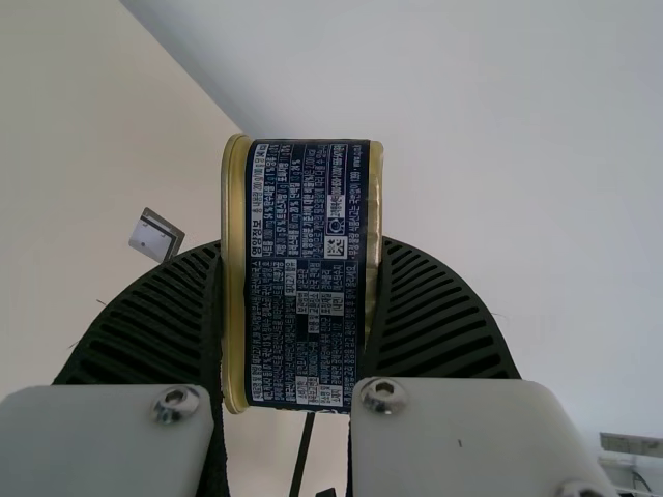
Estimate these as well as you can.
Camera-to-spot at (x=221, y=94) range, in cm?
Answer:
60.7
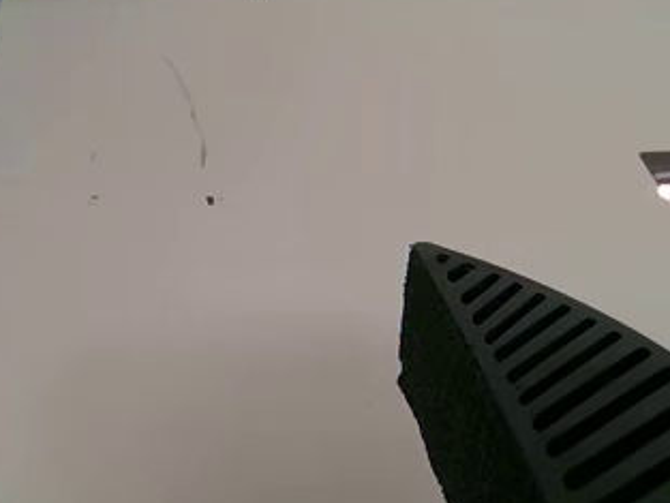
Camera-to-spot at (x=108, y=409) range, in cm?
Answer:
33.3
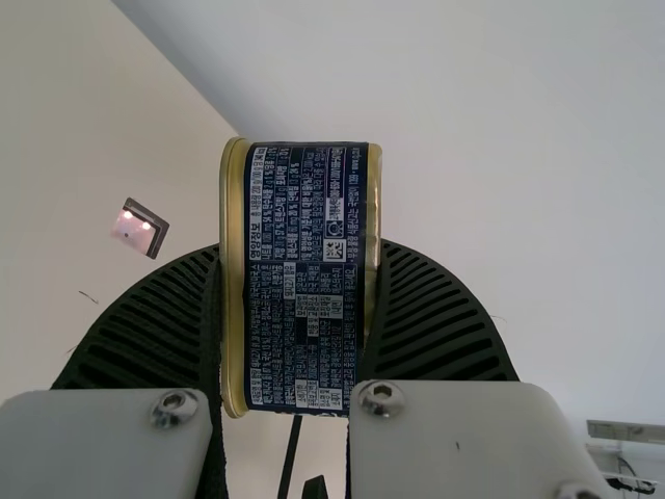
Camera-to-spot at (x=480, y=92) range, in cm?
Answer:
54.6
